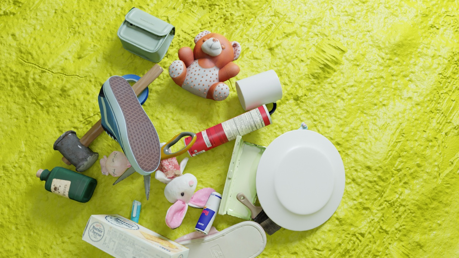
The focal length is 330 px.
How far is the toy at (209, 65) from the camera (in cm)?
83.2
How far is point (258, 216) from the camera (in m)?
0.767
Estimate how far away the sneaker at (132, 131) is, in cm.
75.0
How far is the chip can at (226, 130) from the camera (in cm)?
80.4
